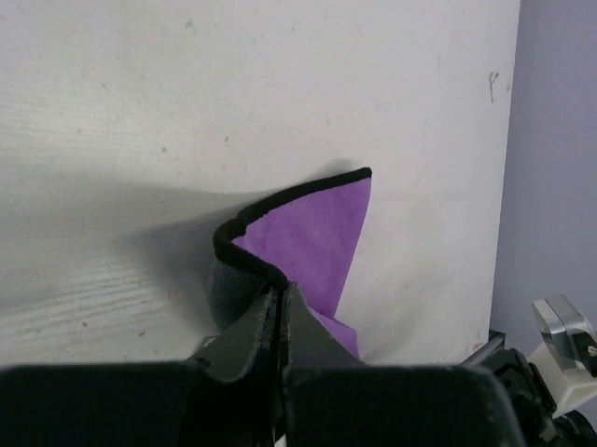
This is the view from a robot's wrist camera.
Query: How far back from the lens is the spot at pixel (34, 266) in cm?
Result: 18 cm
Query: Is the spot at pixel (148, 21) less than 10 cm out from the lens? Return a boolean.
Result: false
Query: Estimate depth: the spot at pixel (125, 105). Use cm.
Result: 20 cm
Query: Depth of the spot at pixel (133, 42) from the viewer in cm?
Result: 20 cm
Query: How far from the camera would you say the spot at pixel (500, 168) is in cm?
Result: 61 cm
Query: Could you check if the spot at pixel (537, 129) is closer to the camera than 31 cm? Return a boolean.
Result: false
